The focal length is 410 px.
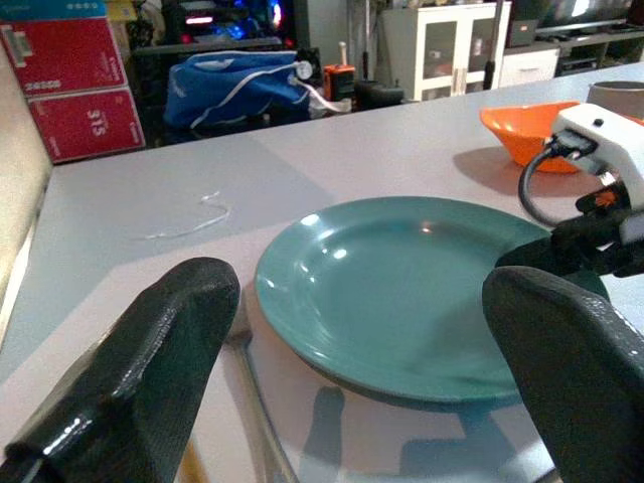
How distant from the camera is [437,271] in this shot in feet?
0.98

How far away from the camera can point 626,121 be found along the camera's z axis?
238mm

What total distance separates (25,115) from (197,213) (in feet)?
1.18

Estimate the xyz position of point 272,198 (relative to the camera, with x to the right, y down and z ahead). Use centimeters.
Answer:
(-6.1, -4.7, 45.3)

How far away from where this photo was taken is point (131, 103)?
68.0 centimetres

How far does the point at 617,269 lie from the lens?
0.22 m

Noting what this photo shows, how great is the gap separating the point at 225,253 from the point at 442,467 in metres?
0.24

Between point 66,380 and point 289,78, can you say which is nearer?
point 66,380

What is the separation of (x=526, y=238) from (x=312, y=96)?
2.101 ft

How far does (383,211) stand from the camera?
1.127ft

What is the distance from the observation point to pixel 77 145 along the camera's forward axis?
660 mm

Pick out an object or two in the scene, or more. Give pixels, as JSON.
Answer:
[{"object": "thin white string", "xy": [206, 223]}]

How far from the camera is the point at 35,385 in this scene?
0.788 feet

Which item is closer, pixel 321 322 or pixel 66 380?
pixel 66 380

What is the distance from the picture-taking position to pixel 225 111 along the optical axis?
2.585 ft

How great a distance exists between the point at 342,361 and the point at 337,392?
0.69 inches

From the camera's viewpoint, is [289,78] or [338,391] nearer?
[338,391]

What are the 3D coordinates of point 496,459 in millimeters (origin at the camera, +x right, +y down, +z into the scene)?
(76, 98, 183)
